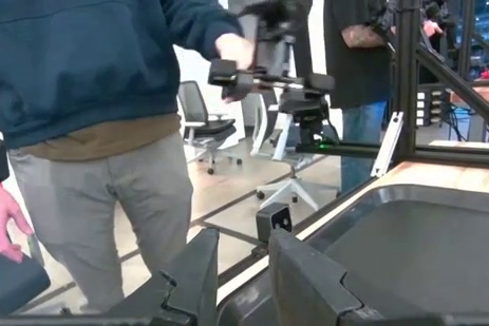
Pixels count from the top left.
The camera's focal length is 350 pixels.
The gripper needs to line up with the tray located at (448, 247); what side-to-side move does that take, in cm? Digits only. Use signs: + is right. Answer: +26.7
How far must the end effector move forward until its tips are level with the tray located at (448, 247), in cm? Digits only. Answer: 26.5
